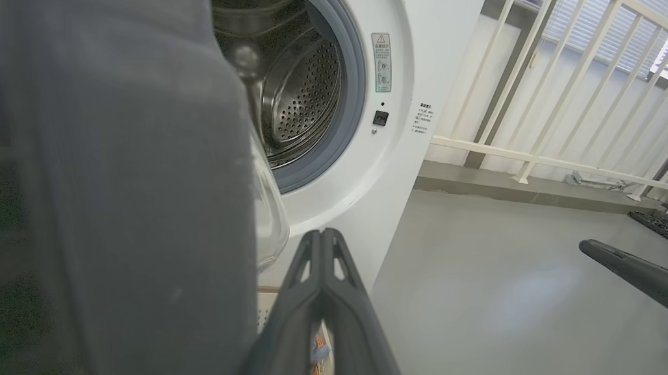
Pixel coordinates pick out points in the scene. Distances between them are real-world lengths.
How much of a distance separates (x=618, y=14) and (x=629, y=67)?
25.1 centimetres

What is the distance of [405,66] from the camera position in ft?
1.47

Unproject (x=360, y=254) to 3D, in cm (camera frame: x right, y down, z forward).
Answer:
(4.8, 12.2, 59.7)

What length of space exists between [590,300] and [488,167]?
0.73 metres

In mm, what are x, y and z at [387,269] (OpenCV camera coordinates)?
(141, 218, 870)

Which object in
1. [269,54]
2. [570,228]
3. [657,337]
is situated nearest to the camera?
[269,54]

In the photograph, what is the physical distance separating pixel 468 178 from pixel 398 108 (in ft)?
3.54

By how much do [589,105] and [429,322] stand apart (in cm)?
126.7

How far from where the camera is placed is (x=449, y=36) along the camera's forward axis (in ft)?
1.40

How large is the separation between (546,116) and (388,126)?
126.1 cm

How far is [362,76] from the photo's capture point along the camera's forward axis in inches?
17.44

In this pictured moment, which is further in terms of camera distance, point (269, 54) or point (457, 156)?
point (457, 156)

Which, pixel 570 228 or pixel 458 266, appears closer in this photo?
pixel 458 266

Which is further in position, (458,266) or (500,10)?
(500,10)

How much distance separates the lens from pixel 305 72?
0.71 m

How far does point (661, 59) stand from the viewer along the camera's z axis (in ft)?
4.22

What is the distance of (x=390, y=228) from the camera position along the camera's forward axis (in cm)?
58.0

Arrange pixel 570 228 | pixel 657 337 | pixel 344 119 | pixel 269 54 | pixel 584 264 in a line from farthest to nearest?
pixel 570 228, pixel 584 264, pixel 657 337, pixel 269 54, pixel 344 119

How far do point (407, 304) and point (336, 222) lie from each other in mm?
360

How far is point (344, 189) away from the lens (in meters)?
0.54

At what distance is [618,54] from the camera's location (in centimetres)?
124.9

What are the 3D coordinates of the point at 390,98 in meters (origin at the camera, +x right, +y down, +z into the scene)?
(0.082, -0.131, 0.472)

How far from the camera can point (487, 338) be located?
736 mm
